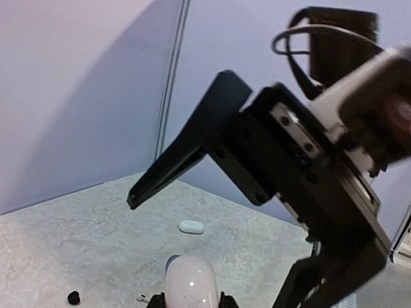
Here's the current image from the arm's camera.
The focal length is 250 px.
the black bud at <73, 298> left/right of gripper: left
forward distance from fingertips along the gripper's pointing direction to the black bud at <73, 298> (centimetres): 18.5
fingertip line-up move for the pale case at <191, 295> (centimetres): left 0.1, up 1.4
